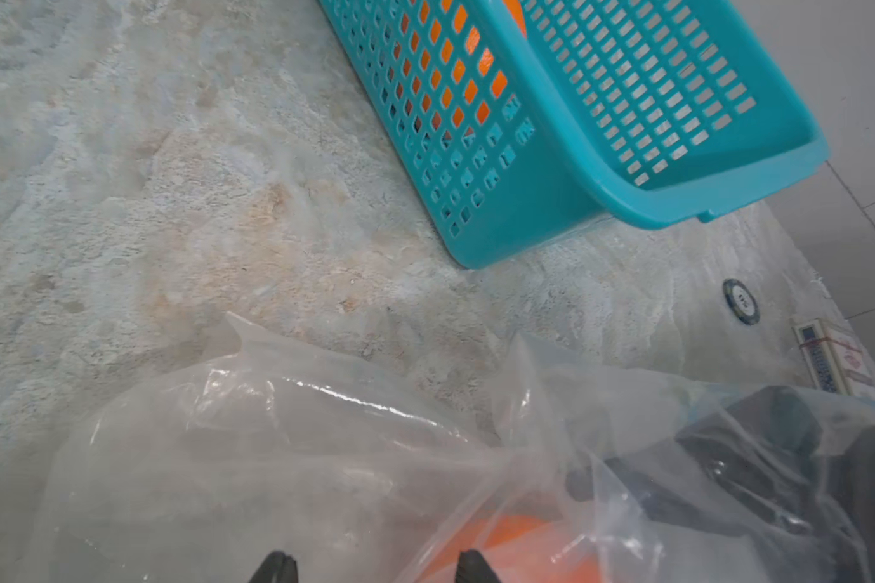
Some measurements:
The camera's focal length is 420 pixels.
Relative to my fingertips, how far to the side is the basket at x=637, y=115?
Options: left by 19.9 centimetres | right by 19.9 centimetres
right by 19.9 centimetres
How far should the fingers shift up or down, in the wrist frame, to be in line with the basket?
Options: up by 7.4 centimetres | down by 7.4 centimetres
up by 7.4 centimetres
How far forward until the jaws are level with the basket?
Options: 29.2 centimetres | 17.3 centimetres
29.2 centimetres
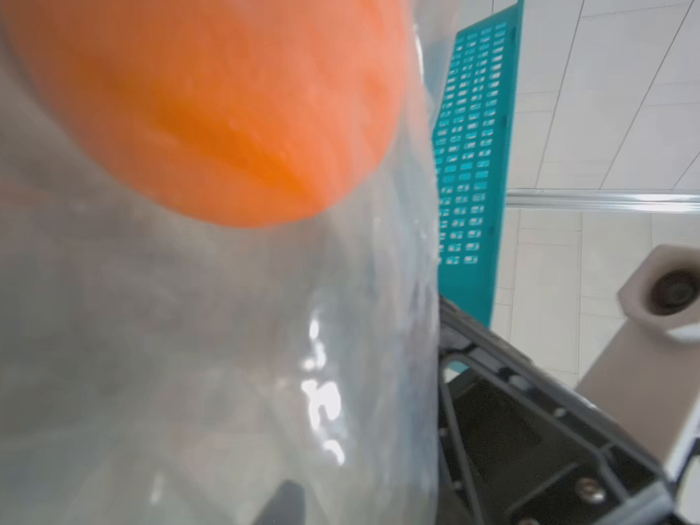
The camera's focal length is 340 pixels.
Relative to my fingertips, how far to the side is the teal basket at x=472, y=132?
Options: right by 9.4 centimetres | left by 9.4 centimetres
right by 9.4 centimetres
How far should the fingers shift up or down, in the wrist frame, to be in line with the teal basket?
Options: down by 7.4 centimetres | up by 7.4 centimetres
up by 7.4 centimetres
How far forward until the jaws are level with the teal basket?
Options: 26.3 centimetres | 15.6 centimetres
26.3 centimetres
